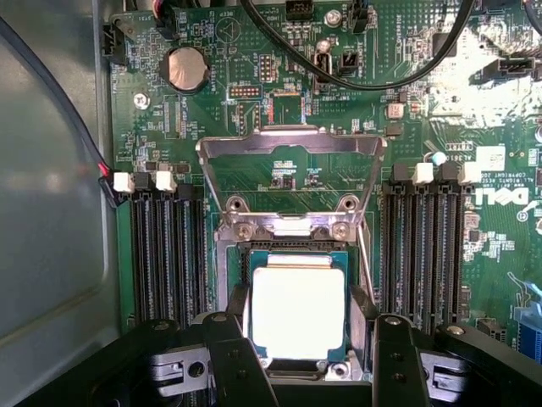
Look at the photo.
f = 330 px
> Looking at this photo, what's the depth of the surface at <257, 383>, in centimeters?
7.4
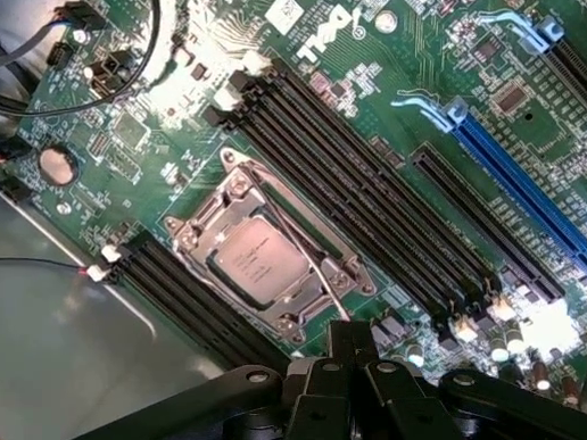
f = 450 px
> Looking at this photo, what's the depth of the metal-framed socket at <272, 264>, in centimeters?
23.1
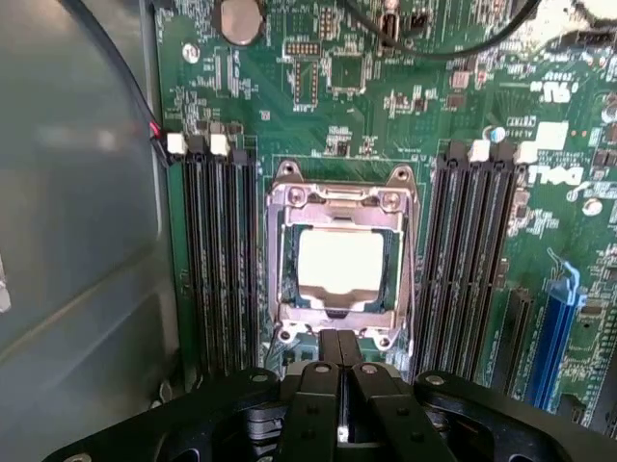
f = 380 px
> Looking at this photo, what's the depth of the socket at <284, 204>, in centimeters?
19.1
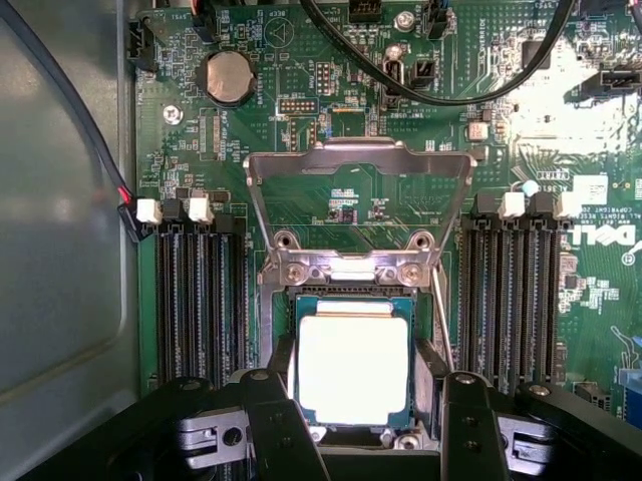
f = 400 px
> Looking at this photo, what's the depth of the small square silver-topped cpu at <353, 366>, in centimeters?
14.8
